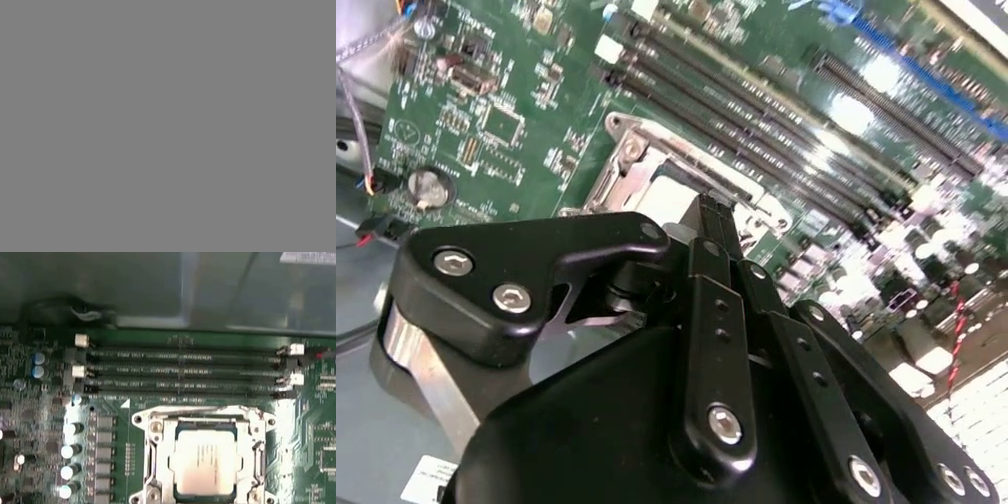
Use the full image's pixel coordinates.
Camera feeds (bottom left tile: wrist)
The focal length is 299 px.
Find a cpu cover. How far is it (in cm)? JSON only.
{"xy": [203, 421], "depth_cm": 20.6}
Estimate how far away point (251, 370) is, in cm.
21.3
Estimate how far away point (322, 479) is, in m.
0.21
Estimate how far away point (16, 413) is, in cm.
20.3
